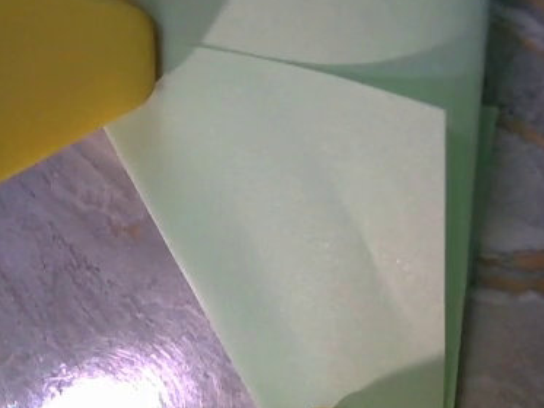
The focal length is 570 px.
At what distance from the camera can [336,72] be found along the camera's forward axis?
0.241ft

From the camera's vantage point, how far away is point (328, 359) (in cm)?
8.7

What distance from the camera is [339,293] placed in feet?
0.268

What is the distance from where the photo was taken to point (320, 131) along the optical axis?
0.254ft

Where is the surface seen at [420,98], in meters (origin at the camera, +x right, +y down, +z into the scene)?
(0.017, -0.012, 0.066)

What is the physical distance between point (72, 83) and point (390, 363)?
0.062 m

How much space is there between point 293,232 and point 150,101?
0.125 ft

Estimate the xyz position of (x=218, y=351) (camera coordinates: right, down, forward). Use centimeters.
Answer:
(-1.0, 2.9, 11.0)

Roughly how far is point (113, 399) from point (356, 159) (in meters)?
0.110

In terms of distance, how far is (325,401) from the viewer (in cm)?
8.9

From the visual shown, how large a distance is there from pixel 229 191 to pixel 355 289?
2.8cm

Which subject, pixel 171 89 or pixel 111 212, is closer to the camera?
pixel 171 89

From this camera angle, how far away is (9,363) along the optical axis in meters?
0.207

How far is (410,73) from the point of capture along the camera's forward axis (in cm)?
6.6

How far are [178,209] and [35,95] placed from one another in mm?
32

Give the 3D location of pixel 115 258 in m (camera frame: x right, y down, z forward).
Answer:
(-0.035, 0.012, 0.130)

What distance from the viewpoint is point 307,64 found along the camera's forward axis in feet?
0.251

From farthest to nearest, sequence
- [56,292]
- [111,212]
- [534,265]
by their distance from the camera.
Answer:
[56,292], [111,212], [534,265]

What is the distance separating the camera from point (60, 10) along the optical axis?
0.084 m

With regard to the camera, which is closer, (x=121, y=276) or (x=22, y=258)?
(x=121, y=276)

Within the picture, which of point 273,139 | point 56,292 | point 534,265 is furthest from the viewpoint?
point 56,292

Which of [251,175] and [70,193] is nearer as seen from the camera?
[251,175]

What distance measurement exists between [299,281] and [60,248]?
0.283ft
